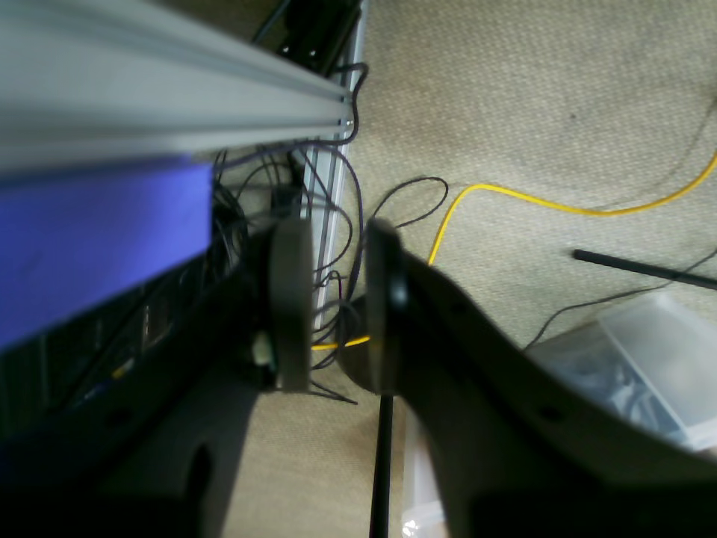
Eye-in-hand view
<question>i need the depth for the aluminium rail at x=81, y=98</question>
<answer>13.2 centimeters.</answer>
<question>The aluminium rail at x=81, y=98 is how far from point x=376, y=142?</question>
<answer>56.8 centimeters.</answer>
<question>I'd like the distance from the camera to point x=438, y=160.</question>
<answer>66.7 centimeters.</answer>
